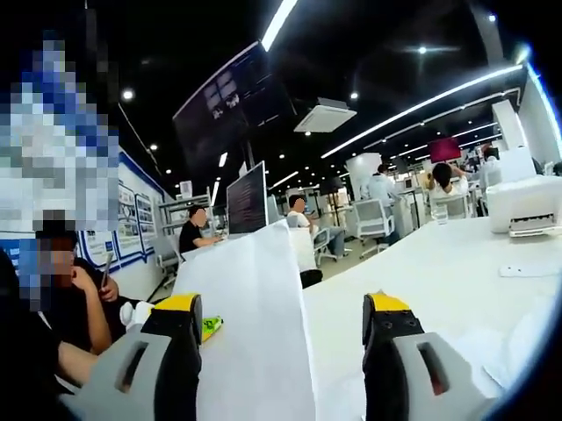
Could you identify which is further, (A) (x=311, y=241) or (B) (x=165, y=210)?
(B) (x=165, y=210)

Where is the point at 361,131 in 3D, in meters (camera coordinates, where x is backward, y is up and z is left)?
(-3.794, 1.944, -1.893)

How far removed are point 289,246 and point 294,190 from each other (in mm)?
4824

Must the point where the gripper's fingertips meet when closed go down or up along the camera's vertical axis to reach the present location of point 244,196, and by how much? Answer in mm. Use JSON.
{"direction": "up", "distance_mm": 115}

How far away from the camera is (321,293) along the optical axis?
1.356 feet

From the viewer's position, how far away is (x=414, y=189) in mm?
2625

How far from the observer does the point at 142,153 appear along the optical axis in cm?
285.5

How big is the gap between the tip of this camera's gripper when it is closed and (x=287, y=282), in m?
0.045

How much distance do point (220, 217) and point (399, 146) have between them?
568.1 cm

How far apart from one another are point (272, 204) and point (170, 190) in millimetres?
3218

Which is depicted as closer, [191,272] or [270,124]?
[191,272]

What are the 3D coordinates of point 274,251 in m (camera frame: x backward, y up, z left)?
(-0.210, -0.044, 0.008)

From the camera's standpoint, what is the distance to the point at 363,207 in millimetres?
2461

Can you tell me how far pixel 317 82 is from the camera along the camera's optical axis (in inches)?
90.07

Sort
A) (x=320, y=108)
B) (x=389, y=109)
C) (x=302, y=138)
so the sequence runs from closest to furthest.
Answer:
(x=320, y=108) < (x=389, y=109) < (x=302, y=138)

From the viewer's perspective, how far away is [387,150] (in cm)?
491.7

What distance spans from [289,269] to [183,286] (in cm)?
18.1

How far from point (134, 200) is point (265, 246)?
11.170ft

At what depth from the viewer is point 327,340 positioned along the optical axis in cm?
23.4

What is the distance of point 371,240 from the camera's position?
3.520m

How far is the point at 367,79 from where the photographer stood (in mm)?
2166

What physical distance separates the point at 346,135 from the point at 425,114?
224.6 cm

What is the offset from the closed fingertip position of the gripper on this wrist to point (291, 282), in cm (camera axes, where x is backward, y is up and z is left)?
(-4.0, -1.1, 0.1)

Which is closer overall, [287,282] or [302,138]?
[287,282]

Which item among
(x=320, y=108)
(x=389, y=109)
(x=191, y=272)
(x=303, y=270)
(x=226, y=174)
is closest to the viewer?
(x=191, y=272)

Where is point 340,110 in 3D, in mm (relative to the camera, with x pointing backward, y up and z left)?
(-2686, 1733, -997)

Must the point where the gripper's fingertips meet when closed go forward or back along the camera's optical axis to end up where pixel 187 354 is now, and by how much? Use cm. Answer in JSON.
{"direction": "back", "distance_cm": 6.8}
